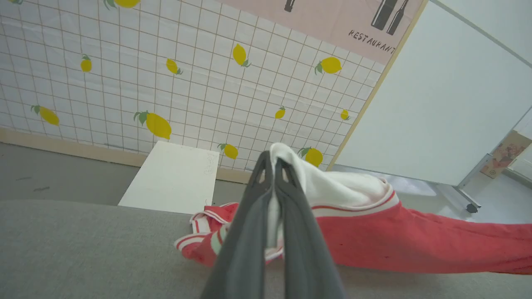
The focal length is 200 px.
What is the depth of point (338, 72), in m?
0.661
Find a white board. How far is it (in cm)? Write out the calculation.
Pixel: (175, 178)
Edges: (137, 172), (214, 184)
Apparent size = √((214 − 137)² + (184 − 172)²) = 78 px
Physical size ≈ 22.5 cm
Distance = focal length × physical size / apparent size = 200 × 22.5 / 78 = 57.7 cm
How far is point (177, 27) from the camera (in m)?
0.538
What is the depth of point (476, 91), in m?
0.980
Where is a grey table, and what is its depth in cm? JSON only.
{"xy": [83, 249], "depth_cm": 20.7}
